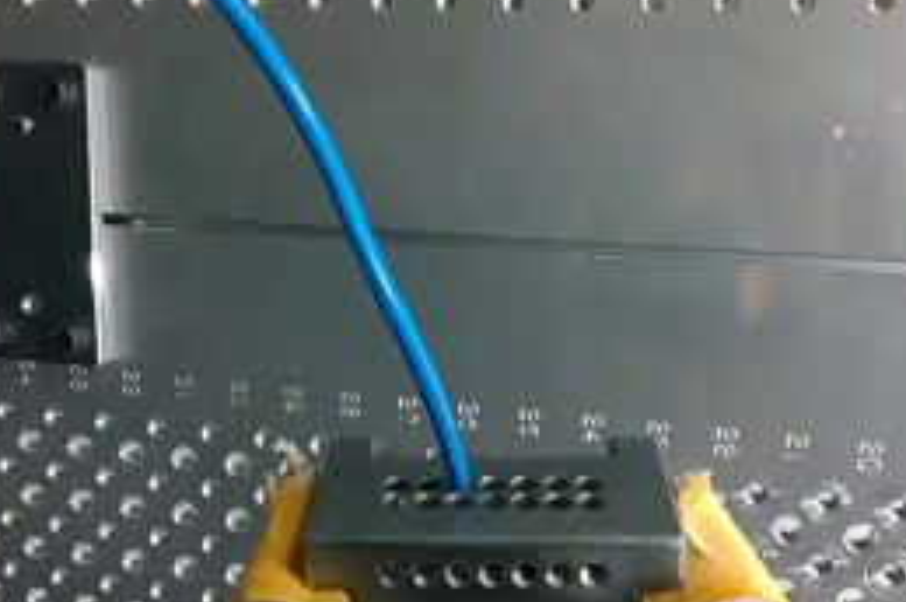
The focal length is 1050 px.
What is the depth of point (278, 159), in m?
0.33
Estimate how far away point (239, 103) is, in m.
0.33
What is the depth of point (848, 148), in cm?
29.0
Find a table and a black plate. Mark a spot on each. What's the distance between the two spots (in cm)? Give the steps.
Table: pixel (844, 351), depth ≈ 30.1 cm
Black plate: pixel (26, 215), depth ≈ 35.5 cm
Offset in the image plane ≈ 26.0 cm
Depth offset = 35.5 - 30.1 = 5.4 cm
Distance = √(offset in the image plane² + depth offset²) = √(26.0² + 5.4²) = 26.6 cm
